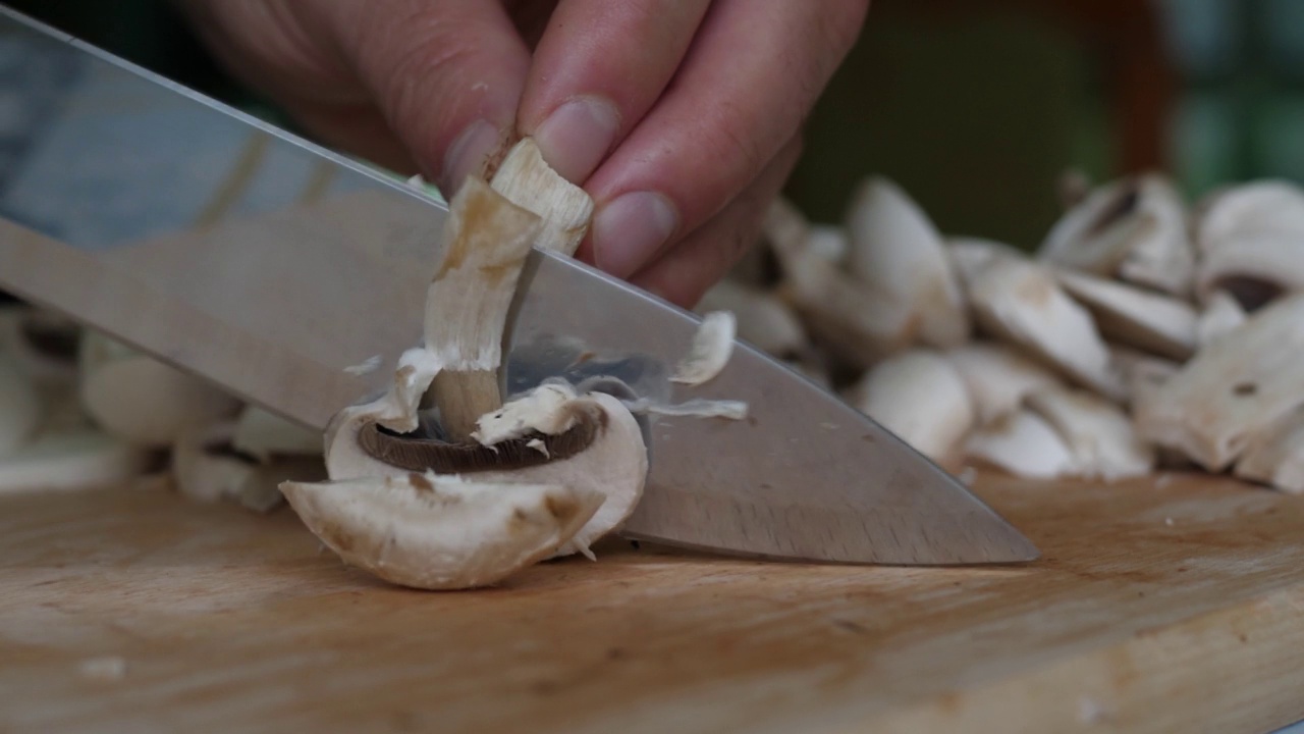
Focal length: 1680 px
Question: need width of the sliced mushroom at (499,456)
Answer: around 43 millimetres

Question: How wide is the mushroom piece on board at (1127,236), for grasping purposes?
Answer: around 30 millimetres

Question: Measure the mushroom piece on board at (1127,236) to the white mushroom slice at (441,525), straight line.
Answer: around 197 millimetres

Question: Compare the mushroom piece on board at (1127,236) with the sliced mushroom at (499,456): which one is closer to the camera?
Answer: the sliced mushroom

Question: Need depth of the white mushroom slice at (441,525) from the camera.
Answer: around 218 millimetres

